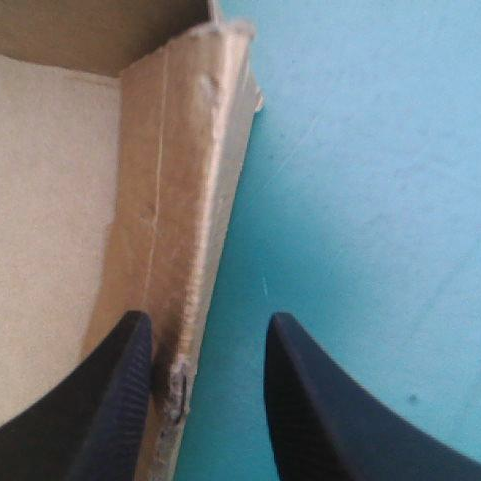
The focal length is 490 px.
[request] What's the left-right separation from the fingertips to the box @ [64, 137]?
[reply] Left 0.063 m
[request] Along the line the hand is pointing, how far ahead of the fingertips does the smooth teal-green cover @ [378, 224] lie?
[reply] 0.089 m
[request] Vertically, in the tool's frame, how far is it from the tool tip's line to the box @ [64, 137]?
[reply] Up 0.028 m
[request] In which direction and by how much should the end effector translate sideways to align with the smooth teal-green cover @ [378, 224]?
[reply] Right 0.071 m
